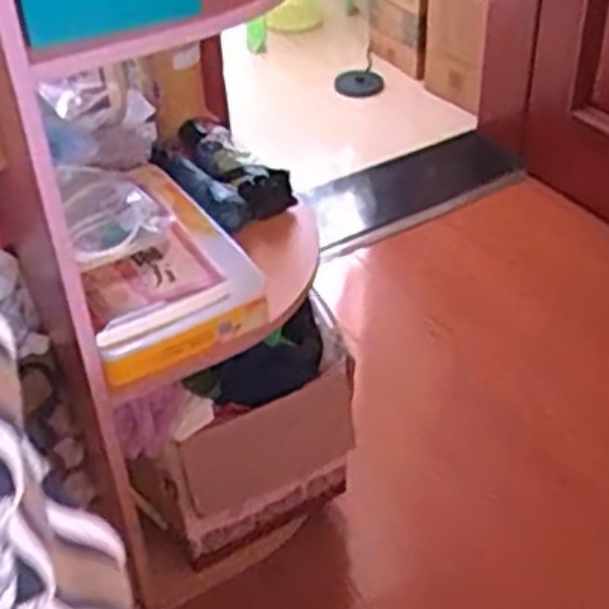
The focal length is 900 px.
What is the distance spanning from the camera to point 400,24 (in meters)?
2.70

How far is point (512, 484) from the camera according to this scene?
175.7cm

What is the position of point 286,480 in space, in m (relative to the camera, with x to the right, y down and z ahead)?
(-0.026, 0.248, 1.290)

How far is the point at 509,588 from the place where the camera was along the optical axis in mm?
1611

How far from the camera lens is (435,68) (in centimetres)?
251.4

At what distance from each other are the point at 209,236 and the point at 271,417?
0.883 feet

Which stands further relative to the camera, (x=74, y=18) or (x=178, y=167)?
(x=178, y=167)

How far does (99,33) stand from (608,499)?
1255 millimetres

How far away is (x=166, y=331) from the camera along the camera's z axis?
3.478 ft

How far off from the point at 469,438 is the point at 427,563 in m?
0.28

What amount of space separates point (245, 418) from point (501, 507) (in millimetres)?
734

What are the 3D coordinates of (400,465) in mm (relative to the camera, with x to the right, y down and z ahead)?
(189, 316, 1798)

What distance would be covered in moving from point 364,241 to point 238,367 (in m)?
0.90

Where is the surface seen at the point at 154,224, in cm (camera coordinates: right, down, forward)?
(-18.9, -10.1, 111.9)

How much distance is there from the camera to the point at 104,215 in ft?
3.62

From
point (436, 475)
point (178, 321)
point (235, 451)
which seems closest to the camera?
point (178, 321)

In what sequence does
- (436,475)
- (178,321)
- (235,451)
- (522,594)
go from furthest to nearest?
(436,475) > (522,594) > (235,451) > (178,321)

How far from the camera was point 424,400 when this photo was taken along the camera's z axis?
1.86m

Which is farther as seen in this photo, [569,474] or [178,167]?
[569,474]

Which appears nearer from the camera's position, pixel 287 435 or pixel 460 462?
pixel 287 435

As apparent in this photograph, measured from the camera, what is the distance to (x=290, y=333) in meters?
1.23

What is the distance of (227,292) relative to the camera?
1.09 metres

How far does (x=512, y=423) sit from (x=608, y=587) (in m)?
0.38
